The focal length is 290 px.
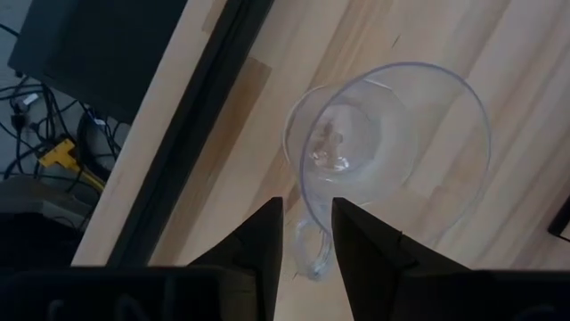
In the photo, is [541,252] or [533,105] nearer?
[533,105]

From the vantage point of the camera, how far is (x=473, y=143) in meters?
0.194

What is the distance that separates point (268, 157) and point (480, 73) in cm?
14.7

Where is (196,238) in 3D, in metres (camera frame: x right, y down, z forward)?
(-0.058, 0.048, 0.184)

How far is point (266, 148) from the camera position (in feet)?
0.582

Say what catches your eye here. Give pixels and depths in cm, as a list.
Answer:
- small handle (313, 250): 19.6 cm

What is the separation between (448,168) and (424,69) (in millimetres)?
69

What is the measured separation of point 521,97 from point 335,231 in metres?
0.180

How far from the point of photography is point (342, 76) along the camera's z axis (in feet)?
0.570

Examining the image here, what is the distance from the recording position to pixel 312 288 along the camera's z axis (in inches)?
7.96

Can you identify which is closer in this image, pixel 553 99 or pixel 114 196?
pixel 114 196

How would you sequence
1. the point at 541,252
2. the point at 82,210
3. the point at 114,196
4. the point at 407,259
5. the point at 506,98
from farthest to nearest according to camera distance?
the point at 82,210, the point at 541,252, the point at 506,98, the point at 114,196, the point at 407,259

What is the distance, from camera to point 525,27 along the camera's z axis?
18.1cm

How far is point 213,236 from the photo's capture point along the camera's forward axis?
185 millimetres

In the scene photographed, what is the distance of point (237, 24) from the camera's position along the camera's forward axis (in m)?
0.146

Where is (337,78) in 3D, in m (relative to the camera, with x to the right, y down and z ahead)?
(0.031, -0.052, 0.174)

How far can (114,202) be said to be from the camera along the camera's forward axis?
0.552ft
